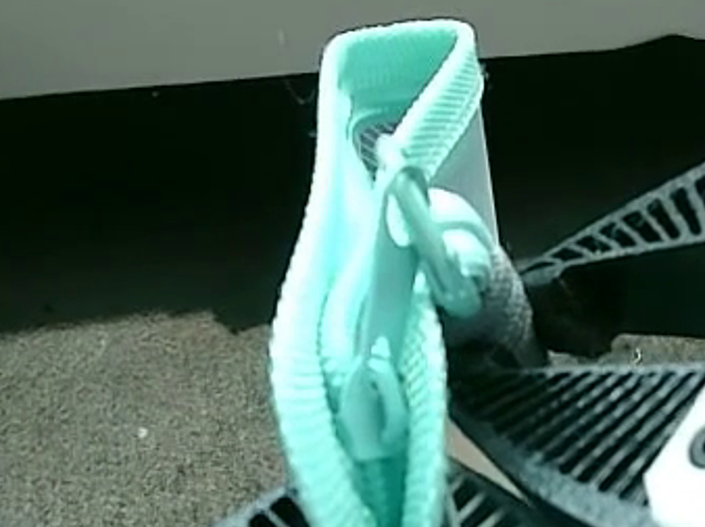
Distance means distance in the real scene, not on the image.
Pixel <703, 92> and pixel <307, 15> sit about 7 in from each other.
Pixel <234, 423> and pixel <593, 26> sit about 11 in from each other.
Pixel <201, 194> and pixel <40, 203> sit about 2 in from each other.
The photo places pixel <234, 423> at a depth of 12 in.
